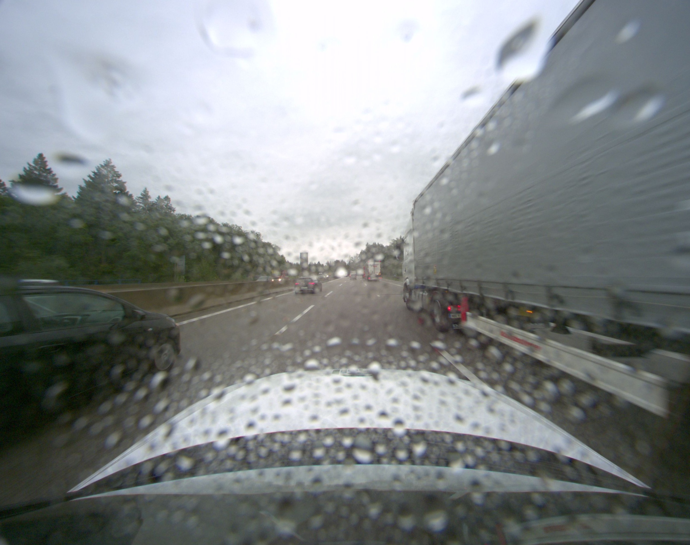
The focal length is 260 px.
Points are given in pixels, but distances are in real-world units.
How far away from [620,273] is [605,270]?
0.29 feet

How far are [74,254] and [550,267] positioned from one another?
276ft

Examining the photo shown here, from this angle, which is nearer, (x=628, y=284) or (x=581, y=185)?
(x=628, y=284)

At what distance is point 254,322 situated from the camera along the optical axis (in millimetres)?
8280

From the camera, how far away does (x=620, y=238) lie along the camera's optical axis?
2.06 meters

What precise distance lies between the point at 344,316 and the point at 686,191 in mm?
8144

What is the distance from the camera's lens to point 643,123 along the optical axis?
6.19 ft

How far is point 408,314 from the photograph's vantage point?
9.26 m

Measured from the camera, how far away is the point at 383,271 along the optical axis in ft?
165

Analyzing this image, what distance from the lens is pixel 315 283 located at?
18771 millimetres

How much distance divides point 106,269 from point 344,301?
2632 inches

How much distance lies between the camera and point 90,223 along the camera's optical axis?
180ft

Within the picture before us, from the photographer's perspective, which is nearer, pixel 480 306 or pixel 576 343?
pixel 576 343

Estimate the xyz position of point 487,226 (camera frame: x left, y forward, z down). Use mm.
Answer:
(-2173, 4092, -690)

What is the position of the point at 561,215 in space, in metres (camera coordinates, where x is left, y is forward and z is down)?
(-2.11, 2.58, -0.55)

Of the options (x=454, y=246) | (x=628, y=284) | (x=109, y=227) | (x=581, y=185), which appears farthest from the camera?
(x=109, y=227)

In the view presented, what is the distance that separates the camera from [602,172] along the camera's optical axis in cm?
223

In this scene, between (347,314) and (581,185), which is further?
(347,314)

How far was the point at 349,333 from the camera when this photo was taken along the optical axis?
661cm

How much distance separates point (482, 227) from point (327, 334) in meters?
4.24

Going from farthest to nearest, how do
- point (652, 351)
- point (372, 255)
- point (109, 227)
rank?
1. point (109, 227)
2. point (372, 255)
3. point (652, 351)

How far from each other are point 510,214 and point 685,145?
1883 millimetres

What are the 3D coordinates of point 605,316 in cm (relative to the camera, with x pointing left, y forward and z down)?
(-207, 209, 36)
